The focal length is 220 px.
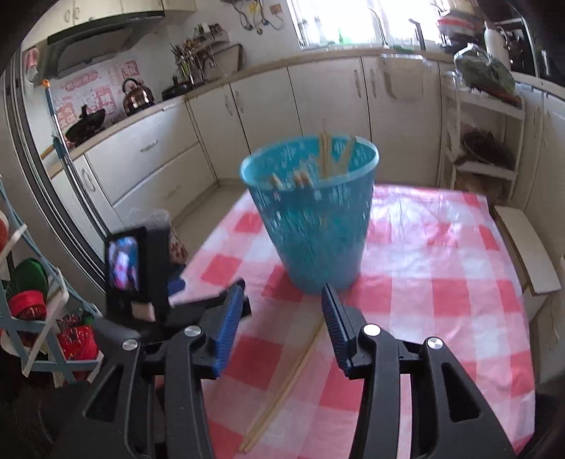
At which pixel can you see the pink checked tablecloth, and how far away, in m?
[431, 293], 0.214 m

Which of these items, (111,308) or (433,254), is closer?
(111,308)

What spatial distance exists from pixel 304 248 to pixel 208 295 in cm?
17.4

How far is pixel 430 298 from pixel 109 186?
1285 mm

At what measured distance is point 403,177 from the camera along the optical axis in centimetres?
101.0

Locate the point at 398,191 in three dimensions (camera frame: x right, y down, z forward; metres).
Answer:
(0.227, -0.087, 0.375)

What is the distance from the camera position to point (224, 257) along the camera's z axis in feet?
1.135

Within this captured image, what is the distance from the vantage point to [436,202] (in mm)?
324

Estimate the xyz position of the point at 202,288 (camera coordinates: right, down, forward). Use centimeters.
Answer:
(-12.0, 7.8, 30.4)

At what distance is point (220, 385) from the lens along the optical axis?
18.9 centimetres

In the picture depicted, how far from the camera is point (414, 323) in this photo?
196 mm

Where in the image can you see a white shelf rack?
(484,141)

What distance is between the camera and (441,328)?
0.178m

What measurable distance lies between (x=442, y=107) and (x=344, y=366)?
1118mm

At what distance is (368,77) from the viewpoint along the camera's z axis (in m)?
0.735

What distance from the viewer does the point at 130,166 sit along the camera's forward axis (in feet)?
3.047

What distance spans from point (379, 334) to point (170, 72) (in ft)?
7.541

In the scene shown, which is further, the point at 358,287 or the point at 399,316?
the point at 358,287

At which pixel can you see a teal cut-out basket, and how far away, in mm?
[313,215], 168 mm

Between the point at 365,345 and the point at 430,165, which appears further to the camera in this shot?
the point at 430,165
